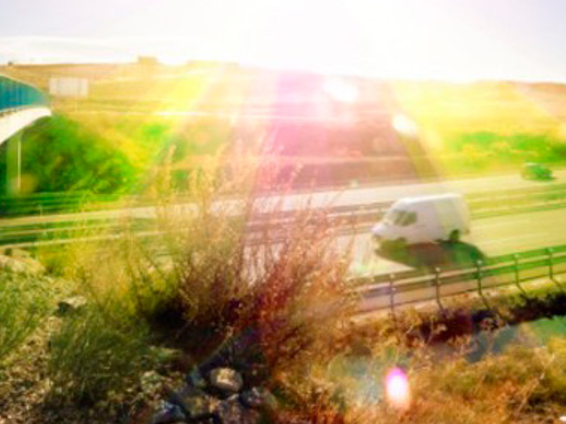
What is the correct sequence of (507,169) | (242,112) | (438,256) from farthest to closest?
(242,112) → (507,169) → (438,256)

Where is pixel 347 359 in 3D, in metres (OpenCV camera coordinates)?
(0.55, 1.34, 5.66)

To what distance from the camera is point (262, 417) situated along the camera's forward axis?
3.76 m

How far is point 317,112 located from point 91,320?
72.3 metres

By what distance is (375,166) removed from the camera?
40.1m

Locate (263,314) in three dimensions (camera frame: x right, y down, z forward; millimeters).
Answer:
(-173, 783, 4605)

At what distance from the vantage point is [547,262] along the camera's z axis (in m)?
17.7

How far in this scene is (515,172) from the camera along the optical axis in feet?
150

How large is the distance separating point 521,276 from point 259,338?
14606mm

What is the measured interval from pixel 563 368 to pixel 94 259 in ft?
31.9

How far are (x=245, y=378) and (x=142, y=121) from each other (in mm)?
40010

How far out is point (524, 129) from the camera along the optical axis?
69498 mm

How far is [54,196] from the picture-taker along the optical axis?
1054 inches

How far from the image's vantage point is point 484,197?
102ft

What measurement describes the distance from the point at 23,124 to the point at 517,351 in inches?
629

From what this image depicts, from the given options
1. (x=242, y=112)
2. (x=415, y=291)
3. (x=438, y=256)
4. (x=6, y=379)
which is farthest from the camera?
(x=242, y=112)

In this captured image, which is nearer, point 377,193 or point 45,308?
point 45,308

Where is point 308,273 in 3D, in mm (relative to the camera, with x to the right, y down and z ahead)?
(175, 479, 4728)

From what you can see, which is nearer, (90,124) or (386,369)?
(386,369)

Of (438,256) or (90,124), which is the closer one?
(438,256)

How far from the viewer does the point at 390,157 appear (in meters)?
46.6

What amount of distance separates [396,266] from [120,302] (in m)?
13.6

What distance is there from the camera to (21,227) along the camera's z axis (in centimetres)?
2055
